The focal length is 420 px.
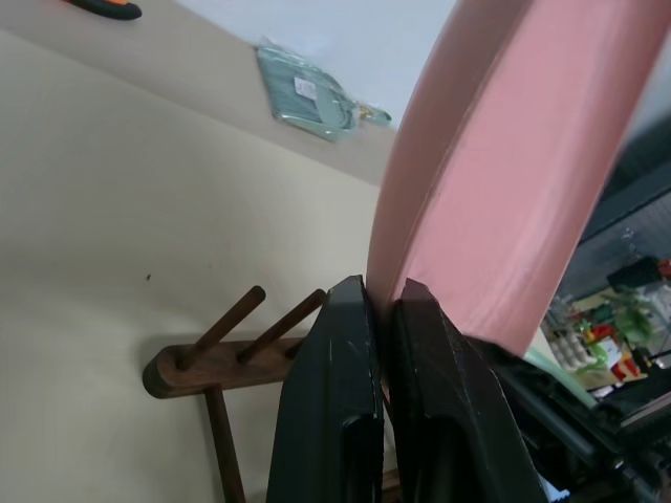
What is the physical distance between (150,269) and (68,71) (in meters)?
0.177

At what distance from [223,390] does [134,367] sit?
53 mm

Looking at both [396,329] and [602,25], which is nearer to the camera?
[396,329]

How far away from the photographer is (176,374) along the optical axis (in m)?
0.217

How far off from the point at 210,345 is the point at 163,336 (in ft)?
0.124

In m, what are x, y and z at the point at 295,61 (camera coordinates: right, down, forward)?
(-0.059, -0.276, 0.590)

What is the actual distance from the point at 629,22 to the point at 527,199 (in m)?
0.082

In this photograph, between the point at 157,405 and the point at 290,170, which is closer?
the point at 157,405

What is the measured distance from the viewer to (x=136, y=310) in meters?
0.237

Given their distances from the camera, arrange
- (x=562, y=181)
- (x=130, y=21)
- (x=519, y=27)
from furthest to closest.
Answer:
(x=130, y=21) > (x=562, y=181) > (x=519, y=27)

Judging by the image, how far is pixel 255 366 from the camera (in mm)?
252

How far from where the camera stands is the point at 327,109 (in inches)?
22.24

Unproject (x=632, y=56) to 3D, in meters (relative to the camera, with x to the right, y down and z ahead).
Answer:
(0.131, -0.088, 0.181)

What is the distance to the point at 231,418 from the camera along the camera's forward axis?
9.44 inches

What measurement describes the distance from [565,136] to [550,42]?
2.27 inches

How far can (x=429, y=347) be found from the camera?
69mm

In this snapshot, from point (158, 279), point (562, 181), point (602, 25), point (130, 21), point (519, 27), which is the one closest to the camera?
point (519, 27)

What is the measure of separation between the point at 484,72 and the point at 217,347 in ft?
0.706

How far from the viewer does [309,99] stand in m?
0.557

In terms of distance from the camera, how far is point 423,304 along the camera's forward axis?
0.078 m

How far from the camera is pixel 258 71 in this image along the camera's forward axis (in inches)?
21.63

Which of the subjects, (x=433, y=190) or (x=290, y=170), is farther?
(x=290, y=170)

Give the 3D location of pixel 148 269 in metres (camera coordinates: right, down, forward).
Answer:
(-0.117, 0.010, 0.257)
